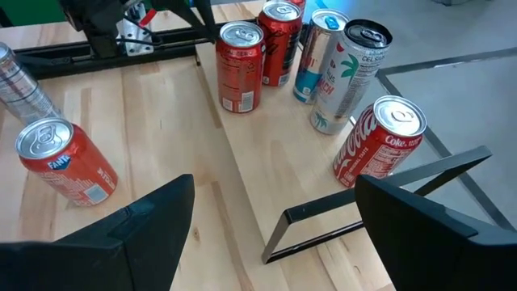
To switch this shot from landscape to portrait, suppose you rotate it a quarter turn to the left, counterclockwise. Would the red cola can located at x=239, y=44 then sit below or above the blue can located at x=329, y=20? below
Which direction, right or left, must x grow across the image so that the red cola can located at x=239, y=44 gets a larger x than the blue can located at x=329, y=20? left
